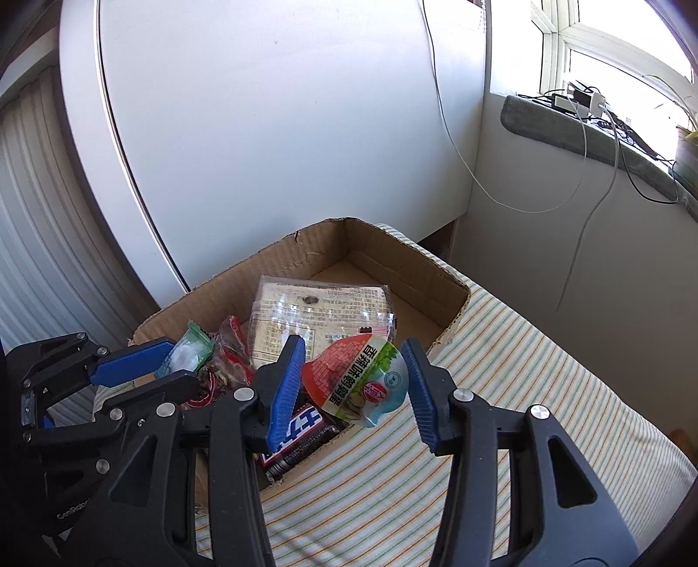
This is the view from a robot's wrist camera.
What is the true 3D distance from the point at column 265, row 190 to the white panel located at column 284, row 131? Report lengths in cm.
Looks like 7.1cm.
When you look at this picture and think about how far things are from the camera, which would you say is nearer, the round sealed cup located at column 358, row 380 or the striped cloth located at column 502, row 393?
The nearer one is the round sealed cup.
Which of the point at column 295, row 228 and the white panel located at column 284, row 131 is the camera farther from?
Farther: the point at column 295, row 228
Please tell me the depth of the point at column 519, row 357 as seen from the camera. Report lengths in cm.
Approximately 21.2cm.
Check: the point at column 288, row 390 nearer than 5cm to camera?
no
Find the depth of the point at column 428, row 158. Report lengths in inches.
About 17.0in from the camera.
